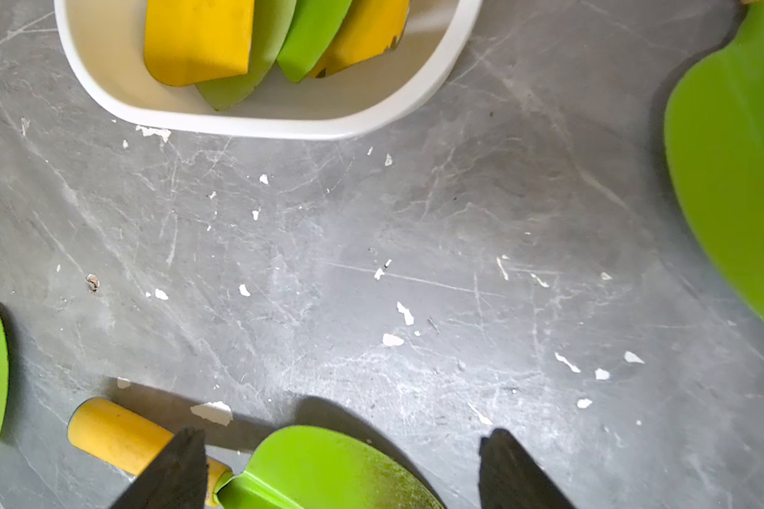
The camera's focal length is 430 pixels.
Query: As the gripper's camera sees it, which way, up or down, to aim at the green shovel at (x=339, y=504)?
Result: Down
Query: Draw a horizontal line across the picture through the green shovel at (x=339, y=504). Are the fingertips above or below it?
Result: Above
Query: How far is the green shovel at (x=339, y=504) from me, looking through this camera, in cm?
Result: About 19.3 cm
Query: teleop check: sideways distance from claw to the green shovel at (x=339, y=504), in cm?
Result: Right: 0.4 cm
